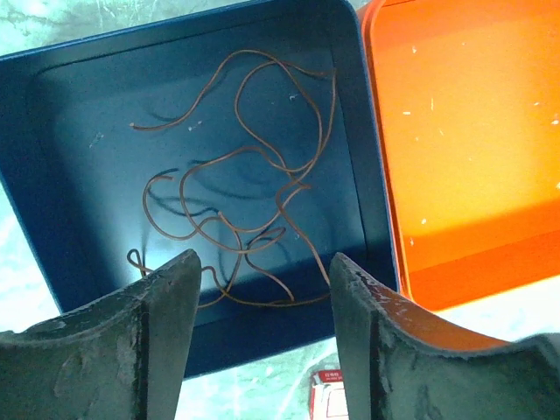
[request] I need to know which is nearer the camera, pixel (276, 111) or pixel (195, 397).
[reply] pixel (276, 111)
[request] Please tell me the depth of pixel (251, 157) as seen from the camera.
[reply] 24.5 cm
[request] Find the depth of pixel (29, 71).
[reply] 19.6 cm
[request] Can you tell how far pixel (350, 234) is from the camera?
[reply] 26.9 cm
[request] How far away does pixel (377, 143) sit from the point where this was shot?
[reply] 19.7 cm
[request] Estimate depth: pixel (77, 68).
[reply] 21.6 cm
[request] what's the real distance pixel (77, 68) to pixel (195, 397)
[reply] 24.1 cm
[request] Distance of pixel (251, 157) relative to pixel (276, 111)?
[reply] 3.3 cm
